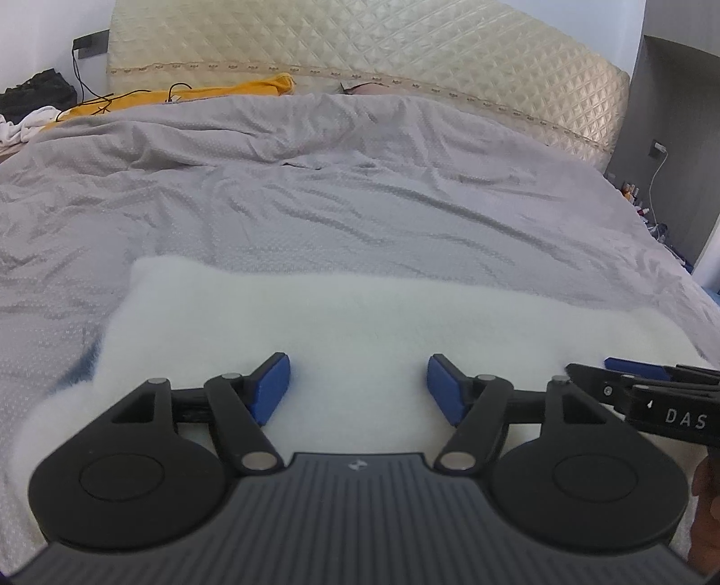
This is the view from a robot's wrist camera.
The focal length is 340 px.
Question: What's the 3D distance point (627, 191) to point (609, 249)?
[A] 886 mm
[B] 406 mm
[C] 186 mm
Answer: A

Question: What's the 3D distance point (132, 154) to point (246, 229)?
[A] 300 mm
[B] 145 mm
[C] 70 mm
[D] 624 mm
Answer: A

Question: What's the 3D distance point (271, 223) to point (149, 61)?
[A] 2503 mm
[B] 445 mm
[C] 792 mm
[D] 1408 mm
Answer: C

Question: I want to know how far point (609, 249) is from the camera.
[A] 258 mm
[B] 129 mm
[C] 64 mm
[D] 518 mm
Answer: D

